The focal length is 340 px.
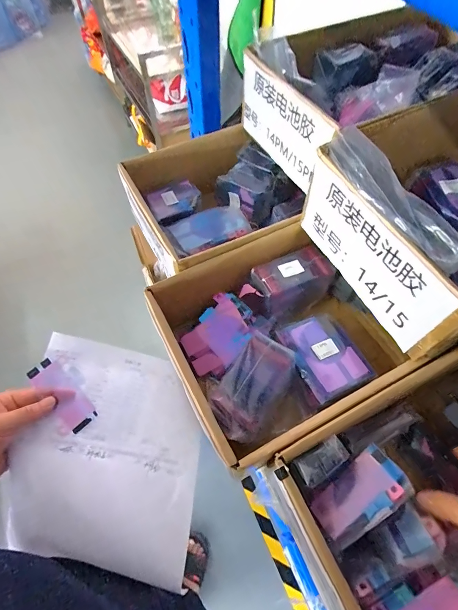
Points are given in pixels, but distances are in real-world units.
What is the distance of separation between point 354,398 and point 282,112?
35.4 centimetres

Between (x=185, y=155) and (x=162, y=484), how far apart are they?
1.541ft

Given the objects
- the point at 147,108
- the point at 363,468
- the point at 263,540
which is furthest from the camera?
the point at 147,108

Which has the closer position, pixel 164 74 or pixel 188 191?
pixel 188 191

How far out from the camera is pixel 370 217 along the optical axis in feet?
1.02

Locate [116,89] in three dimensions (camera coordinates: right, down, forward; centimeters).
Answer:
(-66.7, -128.2, 199.0)

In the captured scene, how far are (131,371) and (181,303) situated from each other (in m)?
0.11

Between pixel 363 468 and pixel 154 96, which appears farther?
pixel 154 96

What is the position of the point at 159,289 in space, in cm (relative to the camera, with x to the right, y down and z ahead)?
(-8.3, -1.8, 40.2)

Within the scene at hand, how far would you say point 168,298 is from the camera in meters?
0.42

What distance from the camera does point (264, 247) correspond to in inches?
17.28

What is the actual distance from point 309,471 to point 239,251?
25.9cm

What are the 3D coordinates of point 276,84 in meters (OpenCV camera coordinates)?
(0.058, -0.272, 0.413)

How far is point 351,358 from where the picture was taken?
40.2cm

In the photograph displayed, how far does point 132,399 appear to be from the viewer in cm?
42.7

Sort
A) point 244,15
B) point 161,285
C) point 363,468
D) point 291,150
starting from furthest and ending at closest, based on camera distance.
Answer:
point 244,15 > point 291,150 > point 161,285 > point 363,468

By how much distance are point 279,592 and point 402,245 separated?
131.3 cm

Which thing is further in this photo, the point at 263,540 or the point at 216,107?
the point at 263,540

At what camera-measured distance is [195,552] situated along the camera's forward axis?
1111 mm

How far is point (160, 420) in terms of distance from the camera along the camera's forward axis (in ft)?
1.39

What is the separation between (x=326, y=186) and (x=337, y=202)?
0.02 metres

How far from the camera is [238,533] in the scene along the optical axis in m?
1.23

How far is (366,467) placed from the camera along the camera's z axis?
31.9cm
